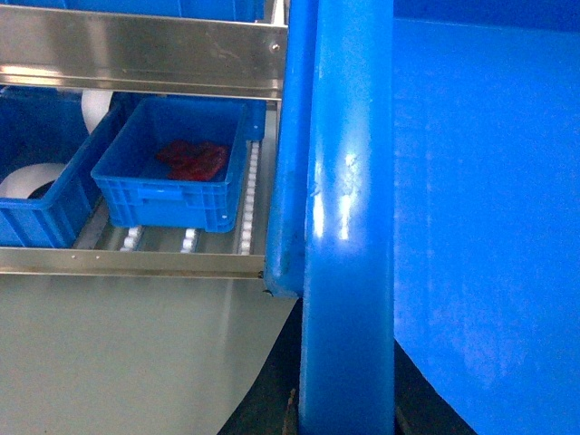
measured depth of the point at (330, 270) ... 65mm
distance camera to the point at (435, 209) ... 236mm
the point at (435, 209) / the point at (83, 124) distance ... 1187mm
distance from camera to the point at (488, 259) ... 232mm
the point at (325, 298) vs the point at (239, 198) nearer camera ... the point at (325, 298)
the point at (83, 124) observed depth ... 1113mm
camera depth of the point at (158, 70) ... 478mm
